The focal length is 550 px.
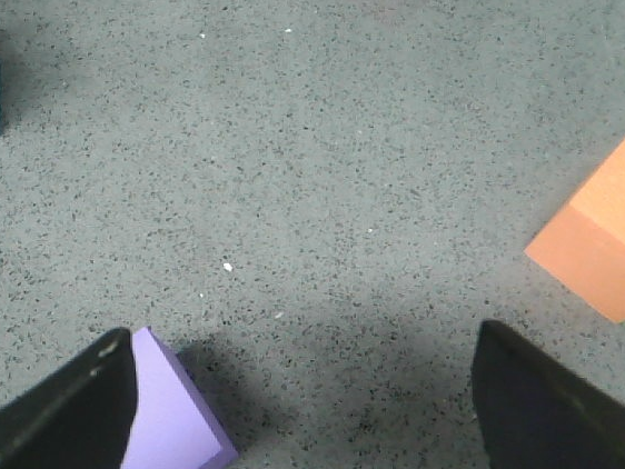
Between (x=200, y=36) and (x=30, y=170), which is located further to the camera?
(x=200, y=36)

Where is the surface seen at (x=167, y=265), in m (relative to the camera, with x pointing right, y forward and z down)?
(-0.081, 0.304, 0.017)

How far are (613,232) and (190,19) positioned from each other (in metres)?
0.293

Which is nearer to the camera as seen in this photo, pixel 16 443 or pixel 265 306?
pixel 16 443

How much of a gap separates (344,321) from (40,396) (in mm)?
223

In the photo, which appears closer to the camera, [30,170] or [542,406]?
[542,406]

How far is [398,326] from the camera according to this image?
29.5 centimetres

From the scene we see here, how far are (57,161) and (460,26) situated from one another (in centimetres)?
28.0

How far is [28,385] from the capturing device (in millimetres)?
277

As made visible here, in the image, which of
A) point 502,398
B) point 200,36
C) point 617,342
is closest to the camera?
point 502,398

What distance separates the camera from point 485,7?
1.267 ft

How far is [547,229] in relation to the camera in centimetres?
28.3

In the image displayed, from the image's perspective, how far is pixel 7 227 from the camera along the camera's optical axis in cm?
31.1

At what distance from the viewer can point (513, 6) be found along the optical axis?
387 millimetres

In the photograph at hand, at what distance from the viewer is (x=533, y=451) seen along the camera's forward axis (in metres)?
0.088

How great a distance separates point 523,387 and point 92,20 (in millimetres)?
378

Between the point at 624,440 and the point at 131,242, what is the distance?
0.277 meters

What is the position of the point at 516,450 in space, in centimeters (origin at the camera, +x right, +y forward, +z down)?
(3.4, 9.4, 3.6)

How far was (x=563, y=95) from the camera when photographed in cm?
35.7

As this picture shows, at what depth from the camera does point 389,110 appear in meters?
0.349

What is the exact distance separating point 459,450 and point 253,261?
0.465 ft

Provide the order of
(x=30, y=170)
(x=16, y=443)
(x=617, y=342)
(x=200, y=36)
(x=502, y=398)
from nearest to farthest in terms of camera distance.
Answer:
(x=16, y=443)
(x=502, y=398)
(x=617, y=342)
(x=30, y=170)
(x=200, y=36)

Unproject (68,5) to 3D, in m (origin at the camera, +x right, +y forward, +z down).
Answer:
(-0.170, 0.377, -0.160)
